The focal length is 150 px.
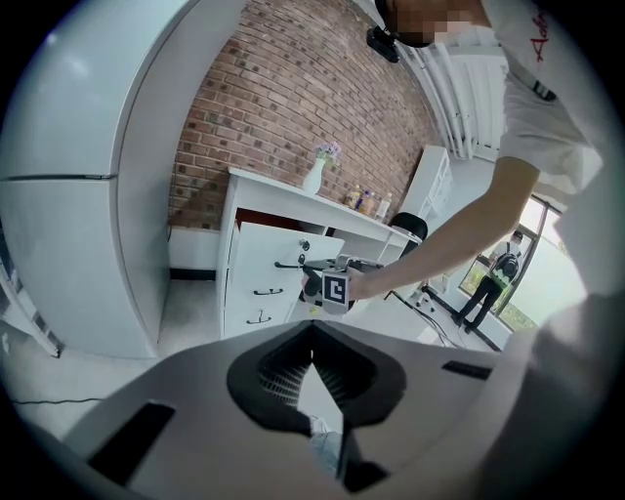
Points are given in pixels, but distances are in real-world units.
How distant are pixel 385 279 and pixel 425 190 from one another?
5.812 ft

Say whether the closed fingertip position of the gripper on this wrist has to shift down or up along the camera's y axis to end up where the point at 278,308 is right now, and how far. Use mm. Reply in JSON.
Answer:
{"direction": "down", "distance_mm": 203}

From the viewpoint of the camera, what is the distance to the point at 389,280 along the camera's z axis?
0.762 ft

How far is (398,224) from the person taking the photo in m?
1.56

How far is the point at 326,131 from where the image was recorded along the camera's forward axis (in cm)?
82.5

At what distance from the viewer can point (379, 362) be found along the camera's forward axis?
0.182ft

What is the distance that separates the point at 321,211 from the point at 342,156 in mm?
787

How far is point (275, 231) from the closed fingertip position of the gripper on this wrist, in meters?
0.24

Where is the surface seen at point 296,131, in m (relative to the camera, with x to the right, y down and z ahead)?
(-0.101, -0.716, 0.742)

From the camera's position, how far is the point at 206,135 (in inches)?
20.79

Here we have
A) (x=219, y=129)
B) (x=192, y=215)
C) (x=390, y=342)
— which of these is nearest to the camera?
(x=390, y=342)

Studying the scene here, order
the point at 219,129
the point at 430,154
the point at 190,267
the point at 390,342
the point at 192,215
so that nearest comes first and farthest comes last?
the point at 390,342 → the point at 219,129 → the point at 192,215 → the point at 190,267 → the point at 430,154

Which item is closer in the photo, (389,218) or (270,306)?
(270,306)

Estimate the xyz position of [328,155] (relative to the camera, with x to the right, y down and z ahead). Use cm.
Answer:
(8.5, -52.7, 73.7)

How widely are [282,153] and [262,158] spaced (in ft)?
0.42

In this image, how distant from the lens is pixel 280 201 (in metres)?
0.39

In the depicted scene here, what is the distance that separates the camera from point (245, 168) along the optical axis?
720 millimetres

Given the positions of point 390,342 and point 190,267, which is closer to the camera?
point 390,342

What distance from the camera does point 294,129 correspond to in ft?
2.40

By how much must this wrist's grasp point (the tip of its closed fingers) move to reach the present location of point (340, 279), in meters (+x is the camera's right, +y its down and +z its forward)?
(0.037, -0.005, 0.128)

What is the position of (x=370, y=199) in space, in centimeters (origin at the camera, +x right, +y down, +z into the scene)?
(47.5, -42.1, 114.4)

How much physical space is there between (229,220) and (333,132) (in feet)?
3.12

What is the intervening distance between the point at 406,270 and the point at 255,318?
600 mm

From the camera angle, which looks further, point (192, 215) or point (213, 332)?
point (192, 215)

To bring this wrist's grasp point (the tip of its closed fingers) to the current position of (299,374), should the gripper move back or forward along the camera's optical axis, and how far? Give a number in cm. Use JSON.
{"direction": "back", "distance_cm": 2.2}

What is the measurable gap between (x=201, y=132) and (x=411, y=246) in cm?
191.3

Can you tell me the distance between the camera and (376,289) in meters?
0.24
